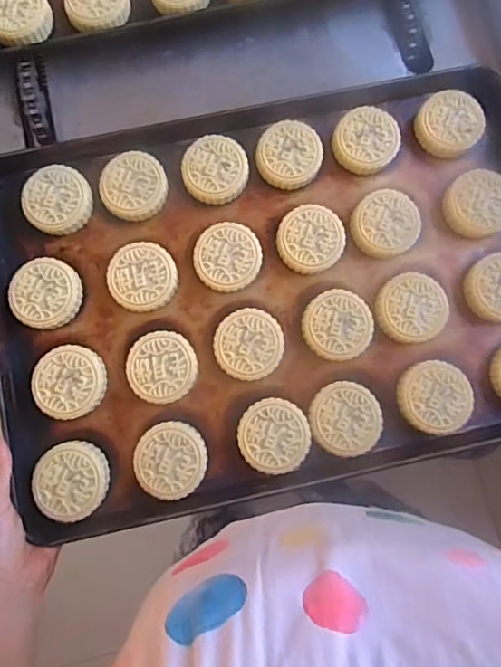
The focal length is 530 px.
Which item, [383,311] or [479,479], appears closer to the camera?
[383,311]

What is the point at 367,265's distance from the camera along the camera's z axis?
572 millimetres

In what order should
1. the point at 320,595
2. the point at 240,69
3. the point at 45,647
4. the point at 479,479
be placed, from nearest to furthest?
the point at 320,595
the point at 240,69
the point at 45,647
the point at 479,479

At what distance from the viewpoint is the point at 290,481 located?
552 millimetres

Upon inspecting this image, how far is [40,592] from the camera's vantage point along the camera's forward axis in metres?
0.484

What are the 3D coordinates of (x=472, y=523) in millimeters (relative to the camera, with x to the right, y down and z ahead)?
(561, 465, 1409)

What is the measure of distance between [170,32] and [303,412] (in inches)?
18.44

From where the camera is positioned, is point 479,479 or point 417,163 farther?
point 479,479

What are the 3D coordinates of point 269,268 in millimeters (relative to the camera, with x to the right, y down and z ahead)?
(21, -76, 569)

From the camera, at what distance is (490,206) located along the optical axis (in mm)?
551

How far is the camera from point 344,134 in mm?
553

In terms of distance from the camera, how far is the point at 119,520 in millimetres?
538

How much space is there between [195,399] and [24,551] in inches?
7.94

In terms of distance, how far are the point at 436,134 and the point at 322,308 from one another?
0.232m

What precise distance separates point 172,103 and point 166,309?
243 millimetres

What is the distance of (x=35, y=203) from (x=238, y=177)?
0.217 m

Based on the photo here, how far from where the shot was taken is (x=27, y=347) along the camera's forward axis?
54.3cm

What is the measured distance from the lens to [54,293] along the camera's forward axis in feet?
1.747

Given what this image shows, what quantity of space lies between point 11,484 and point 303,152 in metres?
0.444

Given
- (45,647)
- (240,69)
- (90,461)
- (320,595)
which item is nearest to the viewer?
(320,595)

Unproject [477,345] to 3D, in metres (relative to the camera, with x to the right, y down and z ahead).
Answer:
(0.242, 0.007, 0.570)

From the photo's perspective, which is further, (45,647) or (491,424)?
(45,647)

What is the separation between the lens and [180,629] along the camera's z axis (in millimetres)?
304
